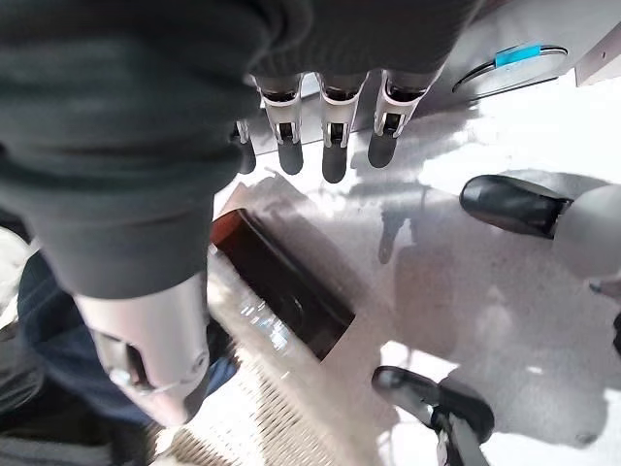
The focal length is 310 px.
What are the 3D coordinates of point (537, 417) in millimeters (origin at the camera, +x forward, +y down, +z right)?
(474, 264, 374)

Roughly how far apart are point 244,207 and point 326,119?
1.735 ft

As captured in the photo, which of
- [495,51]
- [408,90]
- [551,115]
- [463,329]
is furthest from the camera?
[463,329]

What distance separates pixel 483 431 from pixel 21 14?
636 millimetres

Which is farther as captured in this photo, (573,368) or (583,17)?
(573,368)

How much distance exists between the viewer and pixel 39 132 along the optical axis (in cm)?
4.3

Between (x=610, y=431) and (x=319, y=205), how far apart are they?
56.1 centimetres

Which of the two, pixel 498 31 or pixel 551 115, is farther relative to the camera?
pixel 551 115

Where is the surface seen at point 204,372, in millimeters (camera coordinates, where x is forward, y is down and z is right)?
(82, 33, -24)

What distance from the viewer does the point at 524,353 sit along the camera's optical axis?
471 mm

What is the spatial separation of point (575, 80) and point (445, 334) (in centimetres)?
41.0

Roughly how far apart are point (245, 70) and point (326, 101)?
0.09 meters

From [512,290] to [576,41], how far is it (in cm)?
33.1

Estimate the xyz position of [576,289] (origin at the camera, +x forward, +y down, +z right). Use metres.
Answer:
(0.437, 0.060, 0.402)

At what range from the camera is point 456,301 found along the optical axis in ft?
1.66

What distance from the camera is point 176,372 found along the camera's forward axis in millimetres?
73

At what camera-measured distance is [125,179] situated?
0.162ft

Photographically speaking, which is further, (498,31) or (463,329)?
(463,329)

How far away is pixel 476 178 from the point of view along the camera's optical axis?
0.47 meters

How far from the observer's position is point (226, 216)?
0.60 meters

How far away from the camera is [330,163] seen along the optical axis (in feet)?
0.58

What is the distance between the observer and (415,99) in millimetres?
127

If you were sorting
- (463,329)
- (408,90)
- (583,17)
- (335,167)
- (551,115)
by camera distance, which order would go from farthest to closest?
(463,329) → (551,115) → (583,17) → (335,167) → (408,90)
